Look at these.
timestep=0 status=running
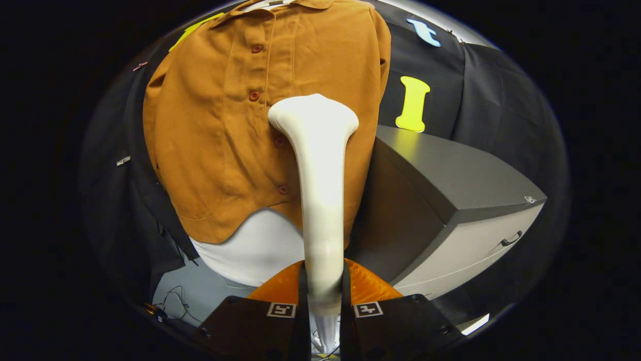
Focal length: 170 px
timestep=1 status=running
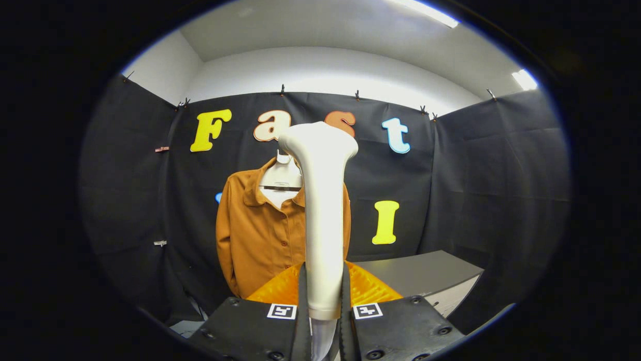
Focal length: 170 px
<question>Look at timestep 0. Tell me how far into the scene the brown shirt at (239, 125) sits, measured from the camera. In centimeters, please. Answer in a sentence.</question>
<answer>The brown shirt at (239, 125) has a depth from the camera of 20.1 centimetres.</answer>
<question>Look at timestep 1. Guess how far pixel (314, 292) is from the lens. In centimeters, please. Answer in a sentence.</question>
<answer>The distance from the camera to pixel (314, 292) is 9.6 centimetres.</answer>
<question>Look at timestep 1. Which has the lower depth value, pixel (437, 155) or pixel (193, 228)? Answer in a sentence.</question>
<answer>Depth-wise, of pixel (437, 155) and pixel (193, 228), the nearer is pixel (193, 228).</answer>
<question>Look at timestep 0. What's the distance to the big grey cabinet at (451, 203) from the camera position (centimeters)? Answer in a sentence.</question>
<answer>The big grey cabinet at (451, 203) has a depth from the camera of 8.0 centimetres.</answer>
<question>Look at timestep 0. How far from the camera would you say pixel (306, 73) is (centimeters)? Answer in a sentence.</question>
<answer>The estimated depth of pixel (306, 73) from the camera is 17.8 centimetres.</answer>
